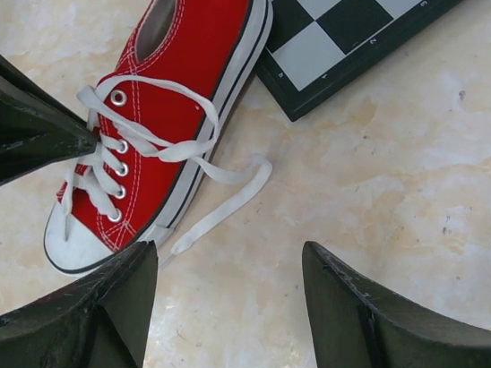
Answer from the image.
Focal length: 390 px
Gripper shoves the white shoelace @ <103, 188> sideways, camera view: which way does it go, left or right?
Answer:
left
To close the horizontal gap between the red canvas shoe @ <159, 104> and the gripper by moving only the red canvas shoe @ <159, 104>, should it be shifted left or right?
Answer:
right
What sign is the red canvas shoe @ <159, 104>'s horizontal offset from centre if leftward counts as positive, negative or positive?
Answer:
positive
